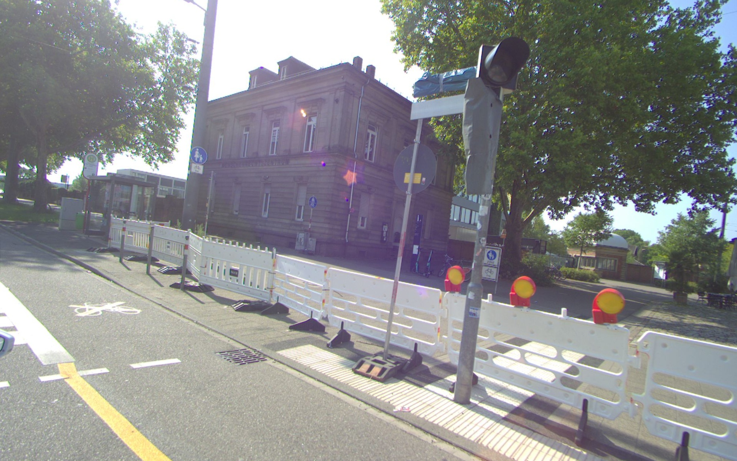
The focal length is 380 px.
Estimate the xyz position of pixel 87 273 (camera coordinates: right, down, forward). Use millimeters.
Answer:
(-6467, 723, 8661)

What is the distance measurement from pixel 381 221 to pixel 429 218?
19.9 ft

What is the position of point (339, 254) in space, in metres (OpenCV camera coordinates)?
(-1.69, 0.70, 20.75)

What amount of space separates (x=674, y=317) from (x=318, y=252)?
15.9 metres

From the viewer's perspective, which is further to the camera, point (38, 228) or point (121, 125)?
point (121, 125)

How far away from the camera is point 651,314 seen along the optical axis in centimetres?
1524

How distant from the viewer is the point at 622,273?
4132 centimetres

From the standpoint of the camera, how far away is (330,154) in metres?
20.2

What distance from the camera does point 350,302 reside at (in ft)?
29.0

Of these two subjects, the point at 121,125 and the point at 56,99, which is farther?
the point at 121,125

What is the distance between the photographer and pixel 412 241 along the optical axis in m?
26.1

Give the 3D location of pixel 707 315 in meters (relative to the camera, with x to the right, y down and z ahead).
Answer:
(15.59, 3.31, 17.51)

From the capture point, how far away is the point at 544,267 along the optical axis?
2534cm

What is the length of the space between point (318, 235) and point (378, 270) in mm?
5307

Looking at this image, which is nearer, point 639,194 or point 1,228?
point 1,228

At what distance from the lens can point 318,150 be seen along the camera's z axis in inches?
839

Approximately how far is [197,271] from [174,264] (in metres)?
2.72

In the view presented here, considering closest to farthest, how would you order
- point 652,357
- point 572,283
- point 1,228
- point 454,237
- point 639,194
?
point 652,357
point 1,228
point 639,194
point 572,283
point 454,237

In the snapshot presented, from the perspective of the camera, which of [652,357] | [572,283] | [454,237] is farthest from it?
[454,237]

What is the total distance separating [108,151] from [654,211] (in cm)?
4484

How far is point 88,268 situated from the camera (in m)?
9.18

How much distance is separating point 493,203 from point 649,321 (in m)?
12.8

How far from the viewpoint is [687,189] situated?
23696 mm
